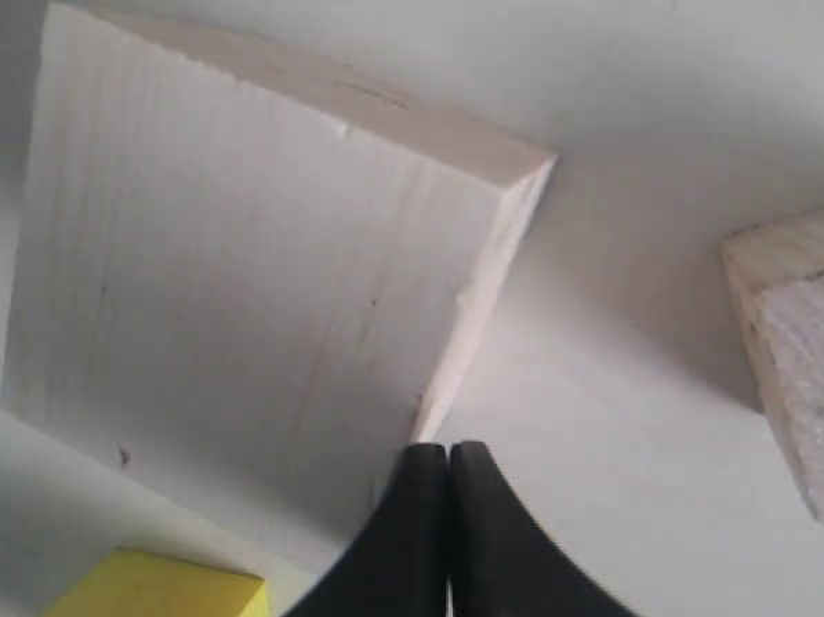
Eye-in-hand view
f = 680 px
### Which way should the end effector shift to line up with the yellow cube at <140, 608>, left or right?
From the hand's current position, the yellow cube at <140, 608> is to the left.

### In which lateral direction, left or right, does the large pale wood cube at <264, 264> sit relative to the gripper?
To reach the large pale wood cube at <264, 264>, the hand has to go left.

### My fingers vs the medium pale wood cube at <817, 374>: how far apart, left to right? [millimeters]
The off-center distance of the medium pale wood cube at <817, 374> from the gripper centerline is 66 mm right.

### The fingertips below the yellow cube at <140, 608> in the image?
No.

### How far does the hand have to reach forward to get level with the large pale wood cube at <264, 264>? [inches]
Projected onto the approach axis, the distance from the fingertips to the large pale wood cube at <264, 264> comes to 0.3 in.

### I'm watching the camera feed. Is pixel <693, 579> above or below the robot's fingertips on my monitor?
In the picture, pixel <693, 579> is below the robot's fingertips.

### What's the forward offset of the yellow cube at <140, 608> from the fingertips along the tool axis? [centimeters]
The forward distance from the fingertips along the approach axis to the yellow cube at <140, 608> is 7.8 cm.

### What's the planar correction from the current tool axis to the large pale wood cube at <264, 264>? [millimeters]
The sideways and vertical offset from the gripper's axis to the large pale wood cube at <264, 264> is 31 mm left and 40 mm up.

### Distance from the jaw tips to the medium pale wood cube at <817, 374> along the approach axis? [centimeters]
The medium pale wood cube at <817, 374> lies ahead of the gripper tips, along the gripper axis, by 0.9 cm.

